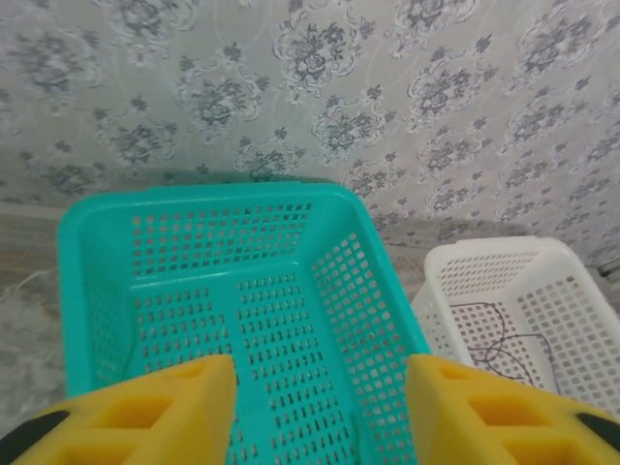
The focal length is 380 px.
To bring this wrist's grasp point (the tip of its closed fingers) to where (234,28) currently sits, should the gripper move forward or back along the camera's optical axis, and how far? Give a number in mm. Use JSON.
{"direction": "forward", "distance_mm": 158}

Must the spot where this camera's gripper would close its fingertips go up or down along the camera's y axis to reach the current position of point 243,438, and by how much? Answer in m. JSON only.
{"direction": "down", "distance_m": 0.144}

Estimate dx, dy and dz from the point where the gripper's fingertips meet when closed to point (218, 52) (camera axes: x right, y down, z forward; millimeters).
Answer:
(-69, -161, 172)

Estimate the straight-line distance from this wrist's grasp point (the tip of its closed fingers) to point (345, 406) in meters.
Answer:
0.317

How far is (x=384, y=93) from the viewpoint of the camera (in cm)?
31.2

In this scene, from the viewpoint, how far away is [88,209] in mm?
275

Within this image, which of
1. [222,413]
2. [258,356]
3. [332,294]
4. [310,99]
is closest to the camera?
[222,413]

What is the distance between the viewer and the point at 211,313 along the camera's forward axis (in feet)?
1.226

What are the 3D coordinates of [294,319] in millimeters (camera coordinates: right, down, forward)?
(-21, 92, 405)

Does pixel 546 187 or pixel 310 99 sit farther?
pixel 546 187

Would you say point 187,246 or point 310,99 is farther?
point 187,246

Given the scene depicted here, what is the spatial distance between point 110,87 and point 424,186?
1.051 feet

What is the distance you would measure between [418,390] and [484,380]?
0.60 inches

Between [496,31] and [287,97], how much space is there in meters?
0.162

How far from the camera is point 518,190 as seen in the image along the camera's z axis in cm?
46.4

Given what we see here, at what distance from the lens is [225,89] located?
292 mm

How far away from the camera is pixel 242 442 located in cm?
32.8

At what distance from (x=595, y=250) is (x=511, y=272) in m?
0.278

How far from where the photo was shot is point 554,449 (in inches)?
2.31

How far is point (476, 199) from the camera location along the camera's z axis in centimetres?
46.8

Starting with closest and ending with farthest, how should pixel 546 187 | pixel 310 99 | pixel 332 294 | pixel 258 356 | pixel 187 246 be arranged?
pixel 310 99, pixel 187 246, pixel 258 356, pixel 332 294, pixel 546 187

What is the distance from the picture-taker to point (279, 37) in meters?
0.260

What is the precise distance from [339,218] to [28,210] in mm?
304

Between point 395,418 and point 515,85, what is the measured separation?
0.311 m

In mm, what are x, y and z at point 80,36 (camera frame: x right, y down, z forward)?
(-152, -128, 244)

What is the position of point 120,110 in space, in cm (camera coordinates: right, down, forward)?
(-15.3, -9.6, 29.7)
